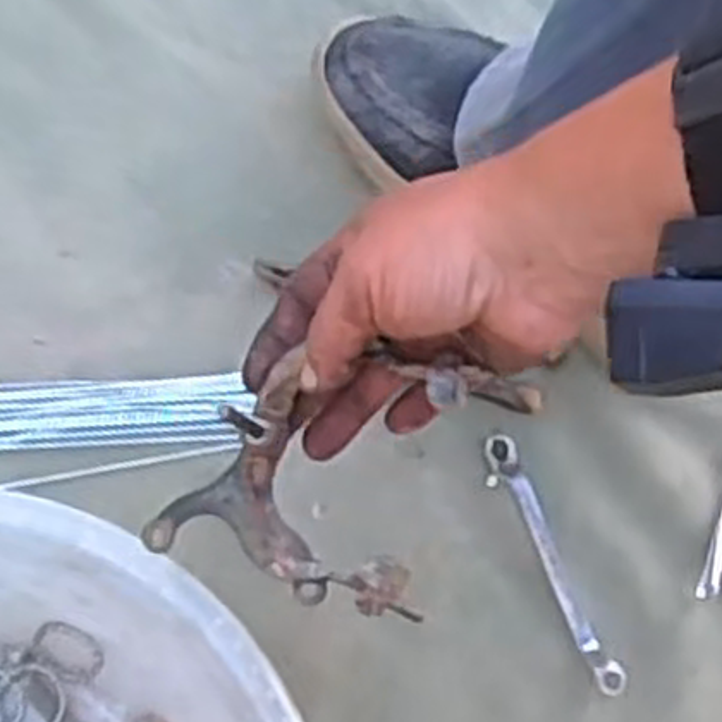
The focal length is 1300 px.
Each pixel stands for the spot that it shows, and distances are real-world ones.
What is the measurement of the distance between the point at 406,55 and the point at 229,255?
0.465 feet

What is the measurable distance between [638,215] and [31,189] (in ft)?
1.34

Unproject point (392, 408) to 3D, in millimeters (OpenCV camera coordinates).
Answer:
(13, 20, 539)

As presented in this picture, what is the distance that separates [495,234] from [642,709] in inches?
13.03

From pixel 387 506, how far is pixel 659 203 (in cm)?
32.7

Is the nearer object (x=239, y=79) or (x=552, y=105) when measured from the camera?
(x=552, y=105)

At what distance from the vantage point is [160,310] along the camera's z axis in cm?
69.6

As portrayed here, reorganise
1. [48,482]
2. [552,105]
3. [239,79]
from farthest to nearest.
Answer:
[239,79] > [48,482] > [552,105]

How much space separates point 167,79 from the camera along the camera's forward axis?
734 millimetres

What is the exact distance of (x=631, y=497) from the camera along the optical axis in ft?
2.25

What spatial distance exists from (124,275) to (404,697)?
0.874 ft

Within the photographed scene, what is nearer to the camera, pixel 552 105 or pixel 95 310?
pixel 552 105

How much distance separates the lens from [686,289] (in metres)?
0.36

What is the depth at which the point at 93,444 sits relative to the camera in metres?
0.66

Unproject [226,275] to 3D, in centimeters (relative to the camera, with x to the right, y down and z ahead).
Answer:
(-7.3, -4.6, 69.8)

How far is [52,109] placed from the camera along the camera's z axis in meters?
0.72

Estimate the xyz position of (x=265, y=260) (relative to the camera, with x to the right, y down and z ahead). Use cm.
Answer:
(-5.1, -5.4, 69.5)

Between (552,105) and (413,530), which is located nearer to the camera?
(552,105)

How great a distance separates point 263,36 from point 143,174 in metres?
0.11

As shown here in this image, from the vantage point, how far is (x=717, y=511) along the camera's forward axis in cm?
68.7

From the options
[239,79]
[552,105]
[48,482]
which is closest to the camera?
[552,105]

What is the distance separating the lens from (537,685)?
662 mm

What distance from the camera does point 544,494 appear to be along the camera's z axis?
0.68m
